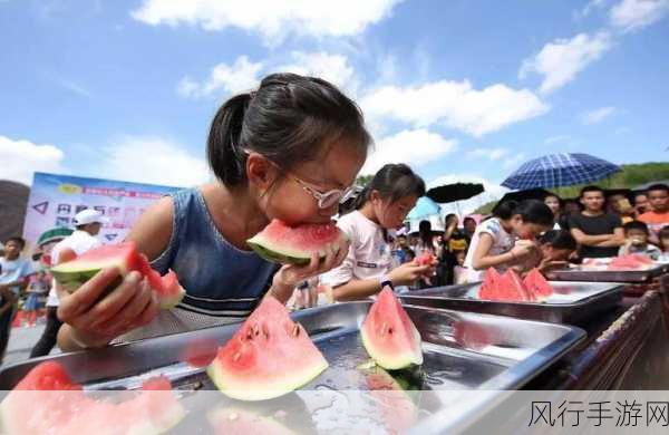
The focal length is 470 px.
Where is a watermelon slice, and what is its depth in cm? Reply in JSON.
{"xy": [124, 266], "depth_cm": 58.4}
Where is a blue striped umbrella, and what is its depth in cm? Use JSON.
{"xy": [560, 171], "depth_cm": 444.4}
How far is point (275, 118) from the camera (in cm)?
86.5
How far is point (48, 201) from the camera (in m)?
4.039
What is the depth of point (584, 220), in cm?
298.0
